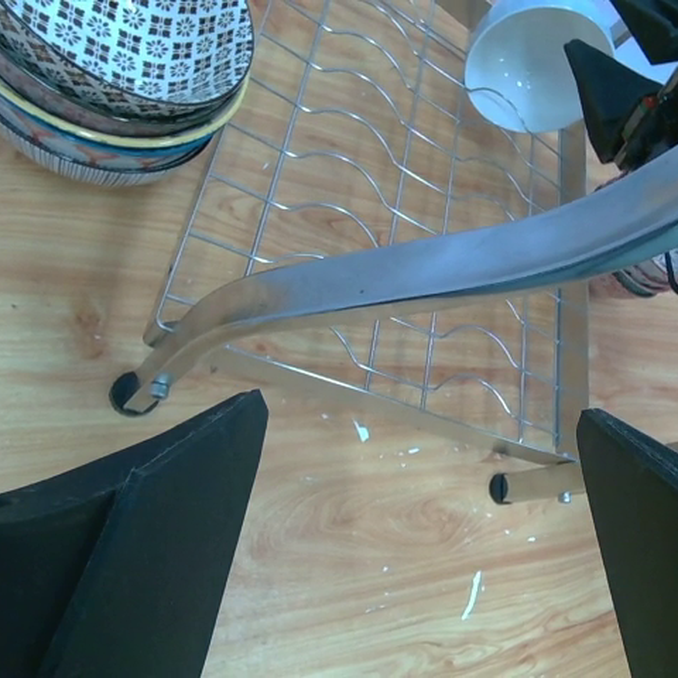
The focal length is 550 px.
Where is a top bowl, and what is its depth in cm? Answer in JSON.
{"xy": [177, 55], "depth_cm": 27.0}
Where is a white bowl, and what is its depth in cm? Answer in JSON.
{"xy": [519, 78], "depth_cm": 47.3}
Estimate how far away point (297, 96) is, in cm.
40.6
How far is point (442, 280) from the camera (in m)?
0.146
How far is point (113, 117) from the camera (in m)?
0.219
